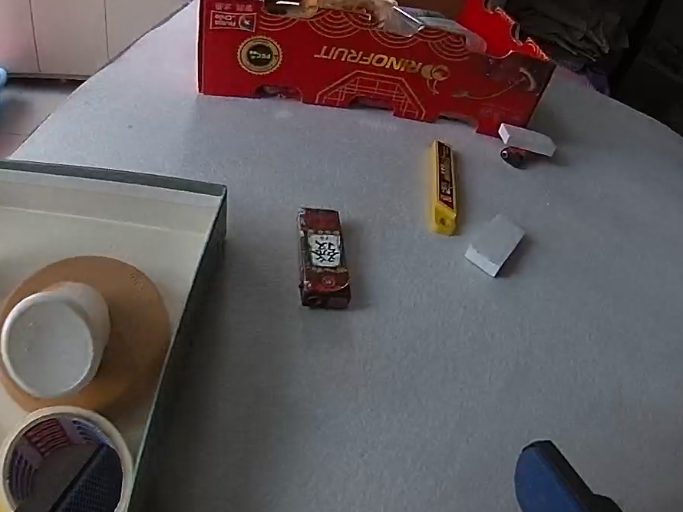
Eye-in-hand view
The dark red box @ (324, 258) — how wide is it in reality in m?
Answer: roughly 0.025 m
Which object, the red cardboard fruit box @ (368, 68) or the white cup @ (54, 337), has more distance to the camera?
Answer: The red cardboard fruit box is farther.
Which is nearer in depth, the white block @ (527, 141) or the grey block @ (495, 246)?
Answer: The grey block is the nearer one.
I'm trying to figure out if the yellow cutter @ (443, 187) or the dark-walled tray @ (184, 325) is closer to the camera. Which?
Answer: That's the dark-walled tray.
